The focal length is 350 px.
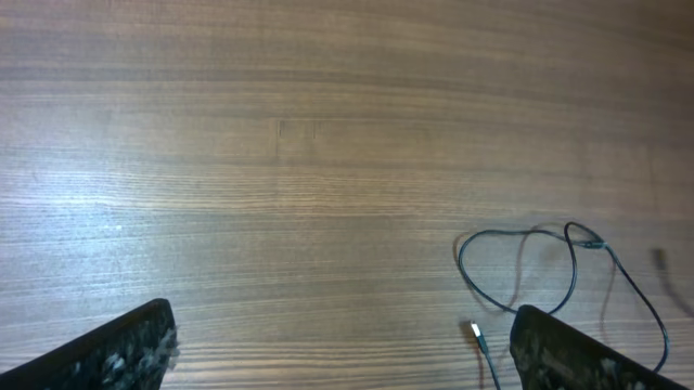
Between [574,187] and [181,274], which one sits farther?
[574,187]

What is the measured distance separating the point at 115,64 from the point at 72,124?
7.5 cm

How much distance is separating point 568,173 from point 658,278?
0.165 metres

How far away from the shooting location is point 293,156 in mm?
371

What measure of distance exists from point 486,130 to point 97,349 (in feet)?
1.419

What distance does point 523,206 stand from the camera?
0.410m

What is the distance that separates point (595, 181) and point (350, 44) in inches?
13.76

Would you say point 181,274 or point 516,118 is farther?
point 516,118

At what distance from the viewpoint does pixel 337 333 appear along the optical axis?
0.338 m

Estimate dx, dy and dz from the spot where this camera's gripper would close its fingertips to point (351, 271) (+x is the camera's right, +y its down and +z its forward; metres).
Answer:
(0.005, 0.042, 0.259)

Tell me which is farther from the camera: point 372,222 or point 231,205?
point 372,222

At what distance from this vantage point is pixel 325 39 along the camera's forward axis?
0.412 meters

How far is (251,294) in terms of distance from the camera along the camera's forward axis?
13.02 inches

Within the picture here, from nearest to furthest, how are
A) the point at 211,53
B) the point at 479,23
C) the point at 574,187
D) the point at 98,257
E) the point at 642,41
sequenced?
the point at 98,257 < the point at 211,53 < the point at 574,187 < the point at 479,23 < the point at 642,41

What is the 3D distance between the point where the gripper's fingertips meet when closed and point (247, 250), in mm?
263

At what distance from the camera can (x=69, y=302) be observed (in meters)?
0.301

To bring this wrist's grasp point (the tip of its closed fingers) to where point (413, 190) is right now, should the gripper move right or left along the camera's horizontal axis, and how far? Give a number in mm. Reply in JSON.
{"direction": "right", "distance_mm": 73}

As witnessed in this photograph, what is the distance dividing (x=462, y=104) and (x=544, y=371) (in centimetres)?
38.9

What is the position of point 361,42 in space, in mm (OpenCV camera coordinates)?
(17, -184, 420)

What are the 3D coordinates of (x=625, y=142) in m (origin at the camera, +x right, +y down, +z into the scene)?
(0.370, -0.071, 0.463)

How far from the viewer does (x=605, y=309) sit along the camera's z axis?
0.399 m

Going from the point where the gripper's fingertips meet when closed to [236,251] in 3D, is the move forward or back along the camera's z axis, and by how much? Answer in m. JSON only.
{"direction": "forward", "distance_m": 0.242}

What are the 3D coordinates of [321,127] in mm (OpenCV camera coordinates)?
(-29, -75, 385)

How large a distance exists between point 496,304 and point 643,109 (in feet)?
1.189

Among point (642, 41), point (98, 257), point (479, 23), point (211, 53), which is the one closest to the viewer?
point (98, 257)

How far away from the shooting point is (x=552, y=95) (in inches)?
18.03

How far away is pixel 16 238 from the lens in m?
0.305
